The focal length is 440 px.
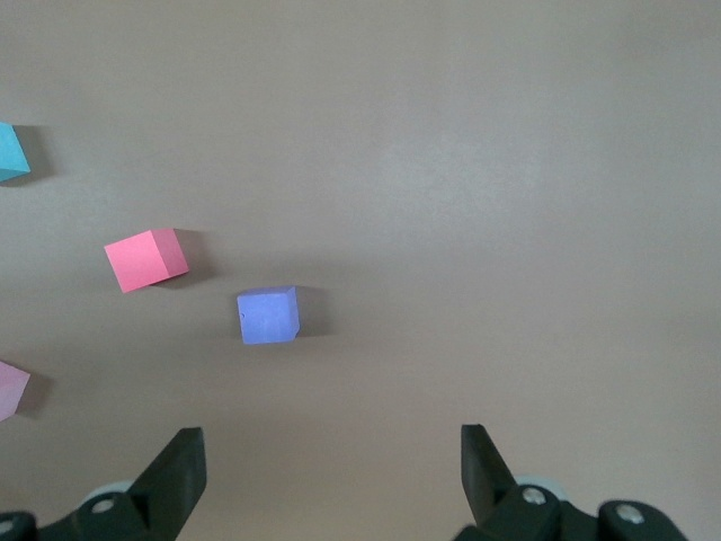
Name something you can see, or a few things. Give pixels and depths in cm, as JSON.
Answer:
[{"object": "light-blue cube", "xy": [9, 151], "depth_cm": 52.2}]

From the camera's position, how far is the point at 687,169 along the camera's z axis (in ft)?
1.754

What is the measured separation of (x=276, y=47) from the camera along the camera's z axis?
52.7 cm

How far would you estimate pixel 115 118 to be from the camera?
54.1cm

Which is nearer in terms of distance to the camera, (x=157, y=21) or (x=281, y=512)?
(x=157, y=21)

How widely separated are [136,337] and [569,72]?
644 mm

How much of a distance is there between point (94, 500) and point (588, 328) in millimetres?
582

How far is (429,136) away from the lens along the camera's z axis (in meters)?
0.537

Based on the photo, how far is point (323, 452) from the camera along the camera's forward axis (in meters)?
0.591

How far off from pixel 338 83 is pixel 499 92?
0.197 m

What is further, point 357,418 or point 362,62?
point 357,418

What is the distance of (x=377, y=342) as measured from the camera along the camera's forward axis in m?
0.571

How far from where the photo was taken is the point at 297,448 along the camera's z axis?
23.26 inches

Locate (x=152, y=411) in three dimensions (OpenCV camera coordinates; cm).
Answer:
(-28.6, 19.0, 58.8)

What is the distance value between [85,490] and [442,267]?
582 millimetres

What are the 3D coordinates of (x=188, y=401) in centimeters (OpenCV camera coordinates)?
(-23.6, 17.5, 58.6)

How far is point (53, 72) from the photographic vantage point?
0.534 meters
